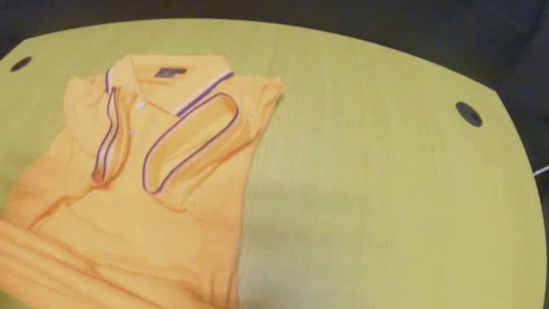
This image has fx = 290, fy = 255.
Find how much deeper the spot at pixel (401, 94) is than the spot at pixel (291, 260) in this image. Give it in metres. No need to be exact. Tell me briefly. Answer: The spot at pixel (401, 94) sits 0.18 meters further back.
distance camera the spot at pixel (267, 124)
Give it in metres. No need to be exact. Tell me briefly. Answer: The spot at pixel (267, 124) sits about 0.32 meters away.
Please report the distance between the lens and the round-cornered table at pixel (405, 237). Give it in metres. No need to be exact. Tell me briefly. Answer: Around 0.25 meters.
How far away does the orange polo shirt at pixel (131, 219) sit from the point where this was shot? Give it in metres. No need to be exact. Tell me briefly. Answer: 0.23 meters.
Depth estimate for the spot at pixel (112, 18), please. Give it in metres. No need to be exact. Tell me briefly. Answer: Its depth is about 0.52 meters.
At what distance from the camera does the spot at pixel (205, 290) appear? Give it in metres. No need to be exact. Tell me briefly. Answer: The depth is 0.19 meters.
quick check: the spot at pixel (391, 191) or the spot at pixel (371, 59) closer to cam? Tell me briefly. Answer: I'd say the spot at pixel (391, 191).
